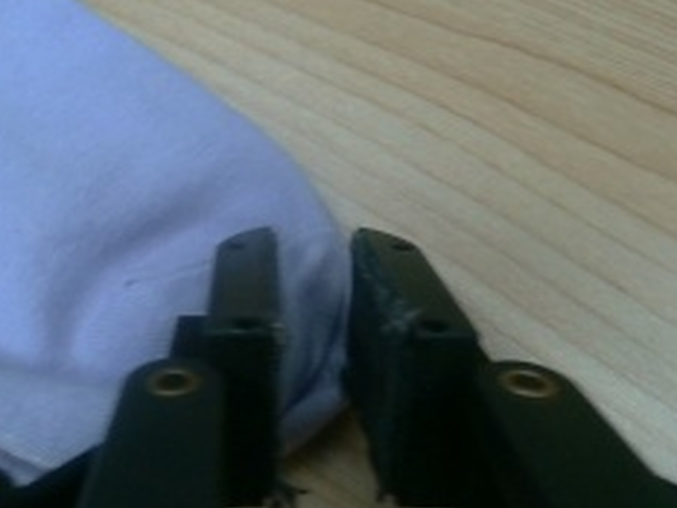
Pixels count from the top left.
Prompt: I'm trying to tell which is farther from the camera, the spot at x=447, y=500 or the spot at x=669, y=24.
Response: spot at x=669, y=24

Prompt: In this picture, how far from the camera is the spot at x=86, y=275 (centimetres)? Number only.
Response: 9.7

Prompt: Any idea how far the spot at x=322, y=33 is from the spot at x=453, y=185 (centimetres)? Number only.
Response: 4.7

